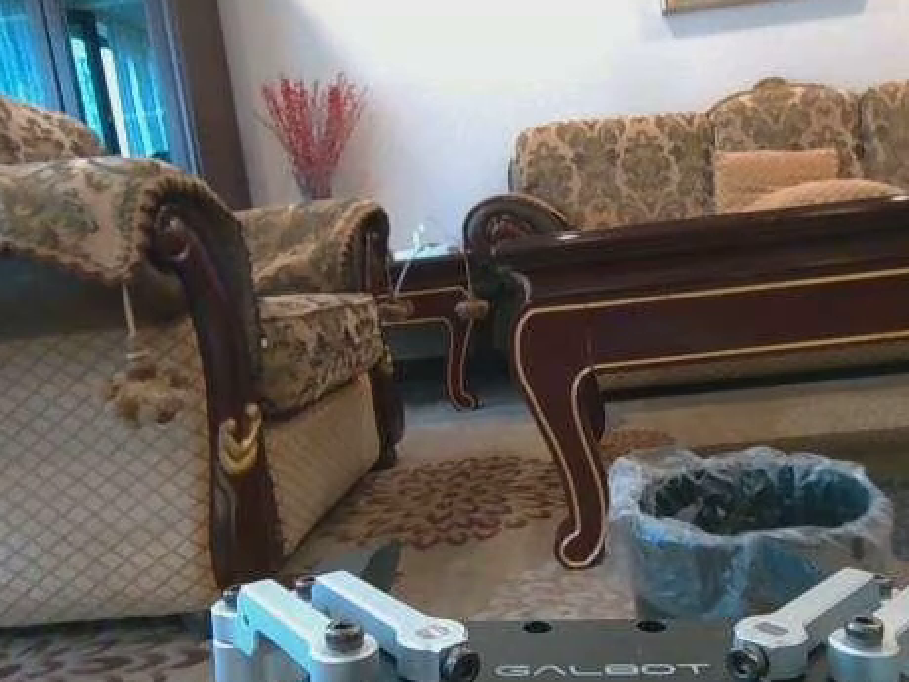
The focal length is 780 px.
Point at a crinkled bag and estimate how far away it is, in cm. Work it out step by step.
Pixel: (773, 540)
Endpoints: (611, 538), (892, 526)
Span in pixels = √((892 − 611)² + (538 − 526)²) = 281 px
Actual span ≈ 22.0 cm
Distance = focal length × actual span / span in pixels = 780 × 22.0 / 281 = 61.1 cm
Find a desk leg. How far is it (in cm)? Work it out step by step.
Pixel: (548, 344)
Endpoints: (541, 315), (597, 562)
Span in pixels = √((597 − 541)² + (562 − 315)²) = 253 px
Actual span ≈ 39.6 cm
Distance = focal length × actual span / span in pixels = 780 × 39.6 / 253 = 122.1 cm
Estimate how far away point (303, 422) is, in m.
1.403
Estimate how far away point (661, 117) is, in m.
2.908
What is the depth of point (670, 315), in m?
1.141
